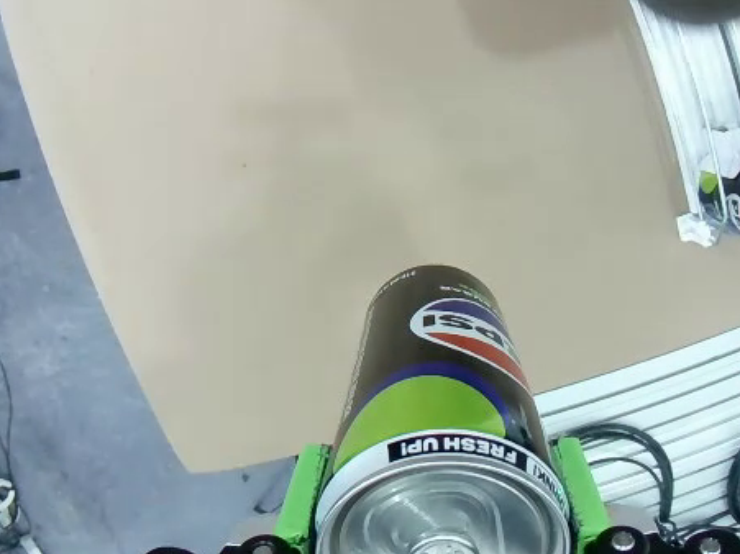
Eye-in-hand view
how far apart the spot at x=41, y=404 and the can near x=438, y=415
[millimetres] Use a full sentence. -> A straight line from the spot at x=41, y=404 to the can near x=438, y=415 would be 1848 mm long.
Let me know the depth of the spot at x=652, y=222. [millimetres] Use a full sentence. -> The spot at x=652, y=222 has a depth from the camera of 425 mm.
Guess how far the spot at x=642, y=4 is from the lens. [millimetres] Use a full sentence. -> The z-distance from the camera to the spot at x=642, y=4 is 372 mm.
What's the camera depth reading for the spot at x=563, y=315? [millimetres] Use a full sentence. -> In camera coordinates, the spot at x=563, y=315 has a depth of 454 mm.
